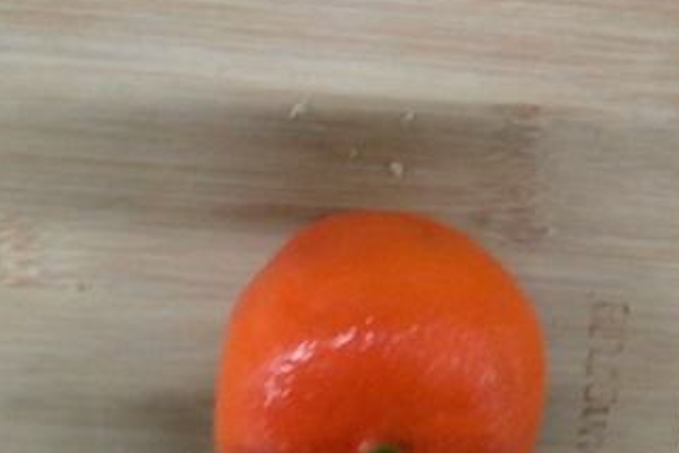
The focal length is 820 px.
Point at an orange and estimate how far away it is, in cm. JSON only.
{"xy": [383, 382], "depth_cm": 15.8}
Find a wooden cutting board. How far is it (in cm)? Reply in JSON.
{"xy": [64, 123], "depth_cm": 19.8}
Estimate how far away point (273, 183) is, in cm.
20.5
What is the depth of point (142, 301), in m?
0.209
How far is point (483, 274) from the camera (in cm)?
17.5
